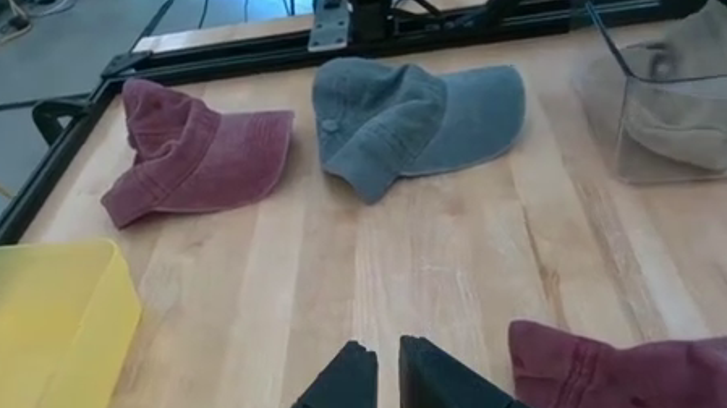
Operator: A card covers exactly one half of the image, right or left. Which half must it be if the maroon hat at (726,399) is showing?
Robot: left
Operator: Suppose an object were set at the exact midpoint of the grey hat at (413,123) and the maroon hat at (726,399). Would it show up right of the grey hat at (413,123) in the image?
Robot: yes
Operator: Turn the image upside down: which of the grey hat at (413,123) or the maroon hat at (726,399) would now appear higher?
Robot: the maroon hat
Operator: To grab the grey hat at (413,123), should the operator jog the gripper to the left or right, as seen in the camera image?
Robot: right
